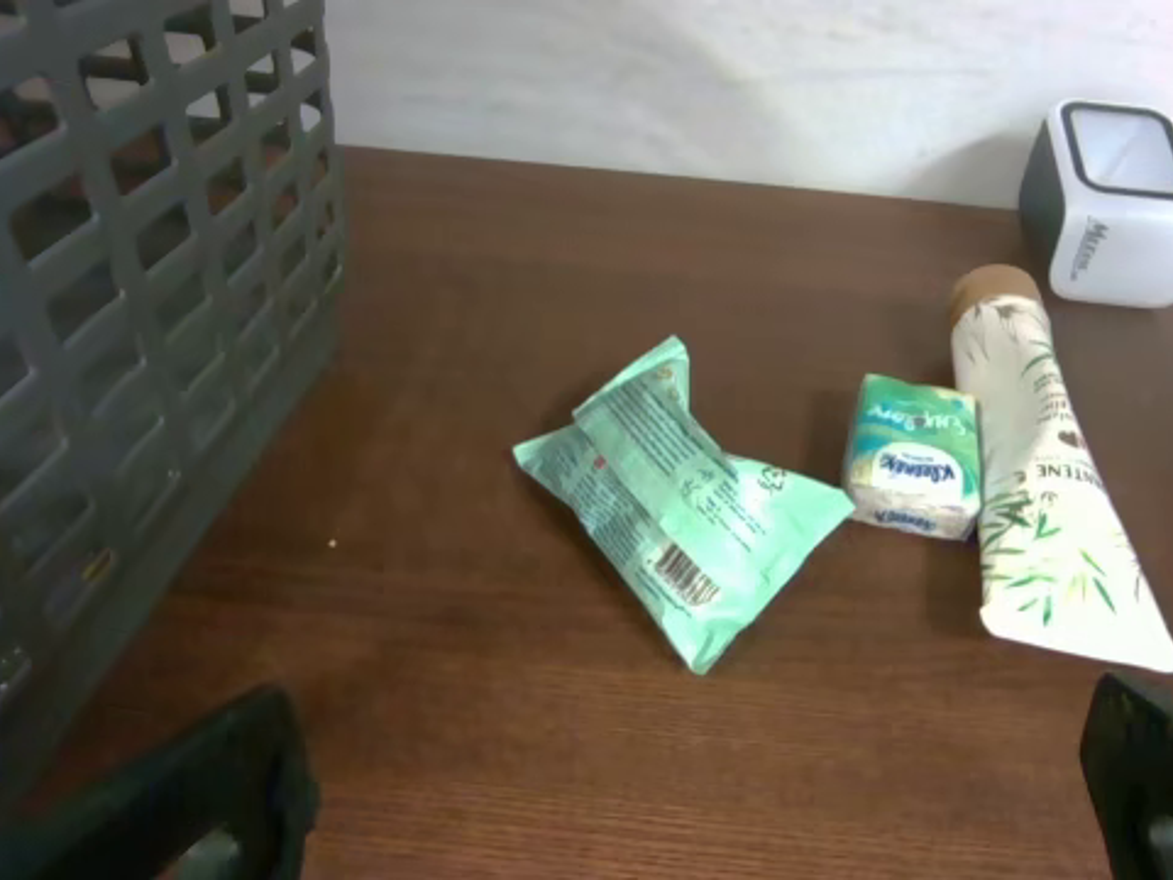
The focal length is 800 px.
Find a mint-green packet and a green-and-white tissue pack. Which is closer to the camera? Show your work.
Mint-green packet: pixel (705, 521), depth ≈ 27.4 cm
Green-and-white tissue pack: pixel (910, 463), depth ≈ 32.2 cm
Depths: 27.4 < 32.2
Answer: mint-green packet
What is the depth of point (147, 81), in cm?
21.1
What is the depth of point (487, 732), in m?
0.250
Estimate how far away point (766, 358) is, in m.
0.421
